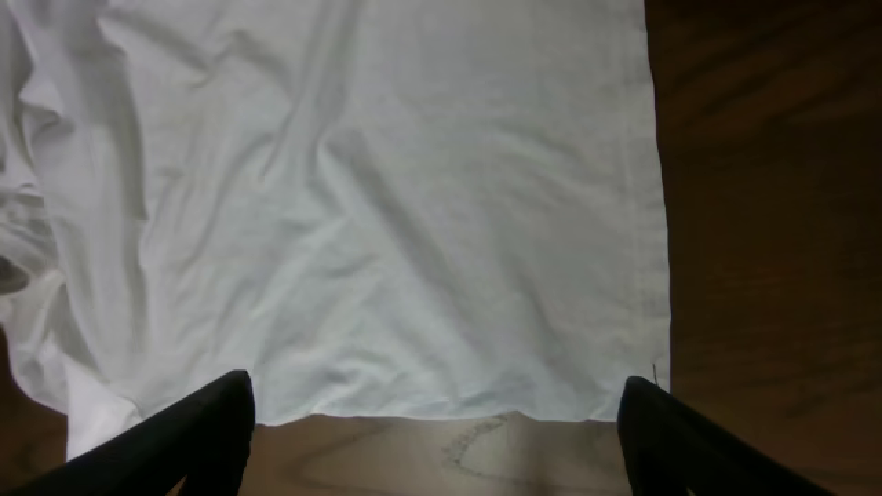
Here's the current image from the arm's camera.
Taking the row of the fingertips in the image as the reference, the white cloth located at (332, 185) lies above it.
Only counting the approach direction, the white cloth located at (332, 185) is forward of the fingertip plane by 0.237 meters.
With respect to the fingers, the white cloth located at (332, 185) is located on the left.
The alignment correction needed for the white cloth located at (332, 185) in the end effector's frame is 0.076 meters left and 0.022 meters down.
